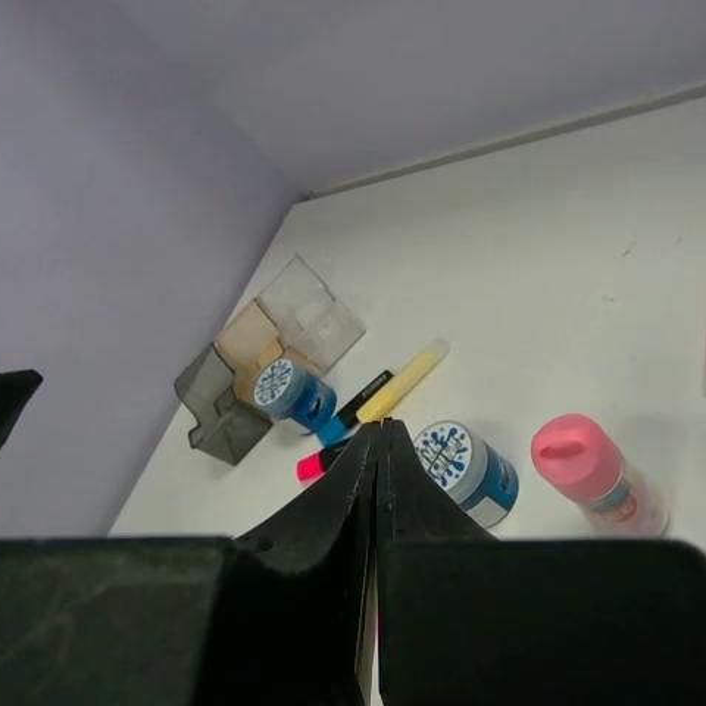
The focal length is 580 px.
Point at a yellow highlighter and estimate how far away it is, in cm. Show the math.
Location: (422, 364)
Endpoints: (363, 422), (445, 340)
Size in pixels = √((445 - 363)² + (422 - 340)²) = 116 px
Real size ≈ 11.9 cm
Depth = focal length · real size / size in pixels = 580 · 11.9 / 116 = 59.5 cm
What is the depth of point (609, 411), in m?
0.448
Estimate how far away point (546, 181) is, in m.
0.644
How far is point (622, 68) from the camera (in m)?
0.635
